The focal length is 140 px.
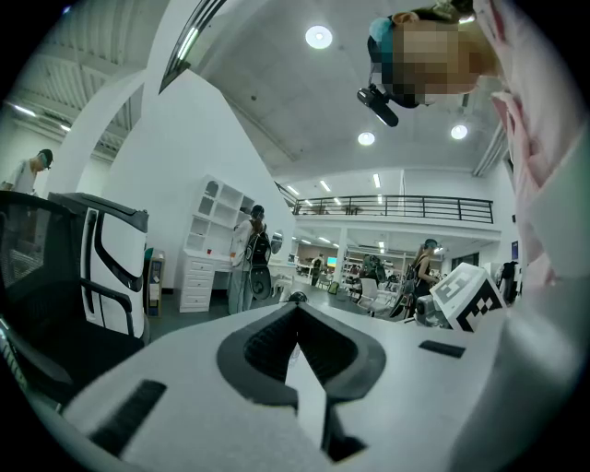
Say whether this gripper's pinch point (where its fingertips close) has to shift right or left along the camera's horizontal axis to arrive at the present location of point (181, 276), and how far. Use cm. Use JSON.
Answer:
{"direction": "left", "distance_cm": 143.8}

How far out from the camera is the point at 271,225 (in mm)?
3162

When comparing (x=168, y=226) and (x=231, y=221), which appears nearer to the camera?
(x=168, y=226)

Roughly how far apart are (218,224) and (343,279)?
14.097 feet

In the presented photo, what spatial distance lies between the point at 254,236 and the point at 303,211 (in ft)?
15.720

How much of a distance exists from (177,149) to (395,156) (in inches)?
254.42

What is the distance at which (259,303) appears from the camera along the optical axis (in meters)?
2.336

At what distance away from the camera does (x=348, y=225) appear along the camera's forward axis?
470.2cm

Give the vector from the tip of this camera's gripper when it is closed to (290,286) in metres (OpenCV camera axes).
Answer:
(-0.096, 1.166, 3.061)

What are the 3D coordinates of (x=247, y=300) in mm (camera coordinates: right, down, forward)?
(-674, 951, 1826)

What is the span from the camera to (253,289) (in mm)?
1734

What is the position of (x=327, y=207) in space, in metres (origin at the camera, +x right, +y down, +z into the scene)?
(1.478, -1.208, 6.026)

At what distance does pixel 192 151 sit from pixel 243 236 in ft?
5.156

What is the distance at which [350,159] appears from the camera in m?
5.190

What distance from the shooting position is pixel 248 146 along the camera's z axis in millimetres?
2441

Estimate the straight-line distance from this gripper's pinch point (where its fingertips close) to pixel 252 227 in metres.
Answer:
1.816

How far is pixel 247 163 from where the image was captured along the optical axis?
247.9 centimetres

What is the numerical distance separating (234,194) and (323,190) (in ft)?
19.376

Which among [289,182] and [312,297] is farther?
[289,182]

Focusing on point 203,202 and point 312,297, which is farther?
point 312,297

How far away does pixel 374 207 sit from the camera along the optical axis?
4959 mm

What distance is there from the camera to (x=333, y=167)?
18.517 ft

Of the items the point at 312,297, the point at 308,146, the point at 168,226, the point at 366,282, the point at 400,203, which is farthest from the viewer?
the point at 308,146

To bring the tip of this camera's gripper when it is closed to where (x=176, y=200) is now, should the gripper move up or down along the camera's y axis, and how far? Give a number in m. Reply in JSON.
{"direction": "up", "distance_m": 0.542}

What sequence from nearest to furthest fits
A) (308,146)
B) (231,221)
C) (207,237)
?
1. (207,237)
2. (231,221)
3. (308,146)

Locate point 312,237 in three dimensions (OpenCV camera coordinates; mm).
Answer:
(850, 114, 6355)

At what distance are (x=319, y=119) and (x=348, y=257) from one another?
5.298m
